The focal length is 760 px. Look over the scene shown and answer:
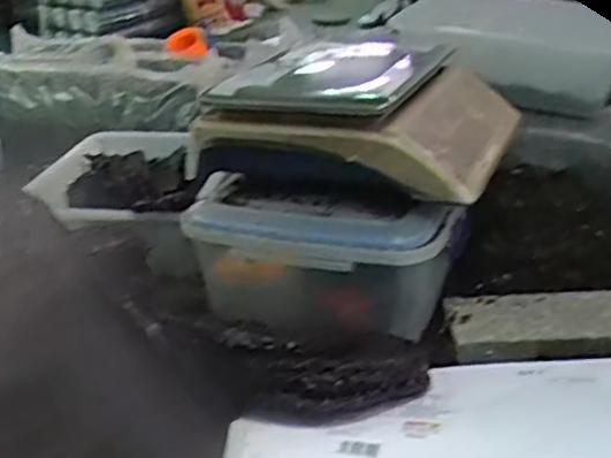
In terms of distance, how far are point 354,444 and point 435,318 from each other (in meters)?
0.29

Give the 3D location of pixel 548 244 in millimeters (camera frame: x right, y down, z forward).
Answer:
(309, 20, 979)

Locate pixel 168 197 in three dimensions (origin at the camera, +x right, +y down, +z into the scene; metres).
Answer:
(-0.175, -0.040, 0.973)

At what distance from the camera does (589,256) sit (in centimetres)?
96.8

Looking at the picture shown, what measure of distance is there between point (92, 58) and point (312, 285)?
1006 mm

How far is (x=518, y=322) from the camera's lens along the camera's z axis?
2.882 ft

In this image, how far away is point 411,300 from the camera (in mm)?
837

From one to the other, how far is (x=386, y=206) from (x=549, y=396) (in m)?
0.26

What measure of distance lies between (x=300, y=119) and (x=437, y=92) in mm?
184

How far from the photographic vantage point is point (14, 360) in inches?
24.58

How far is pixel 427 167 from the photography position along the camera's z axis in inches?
31.90

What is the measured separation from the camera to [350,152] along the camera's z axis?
33.59 inches

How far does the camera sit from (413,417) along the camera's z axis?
2.191 ft

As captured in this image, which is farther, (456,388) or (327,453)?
(456,388)

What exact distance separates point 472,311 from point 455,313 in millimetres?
29

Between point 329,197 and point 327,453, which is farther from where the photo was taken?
point 329,197

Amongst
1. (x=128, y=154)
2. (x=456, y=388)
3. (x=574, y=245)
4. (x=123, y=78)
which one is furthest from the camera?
(x=123, y=78)

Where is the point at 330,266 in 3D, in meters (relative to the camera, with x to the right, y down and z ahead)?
(0.027, 0.040, 0.818)

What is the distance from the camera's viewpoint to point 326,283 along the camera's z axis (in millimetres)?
836

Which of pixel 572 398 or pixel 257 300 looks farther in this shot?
pixel 257 300

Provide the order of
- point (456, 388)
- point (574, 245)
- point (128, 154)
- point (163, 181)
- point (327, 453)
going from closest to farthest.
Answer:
point (327, 453)
point (456, 388)
point (574, 245)
point (163, 181)
point (128, 154)

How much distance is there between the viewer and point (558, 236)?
98.4 centimetres

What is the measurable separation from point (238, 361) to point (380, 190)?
275 millimetres
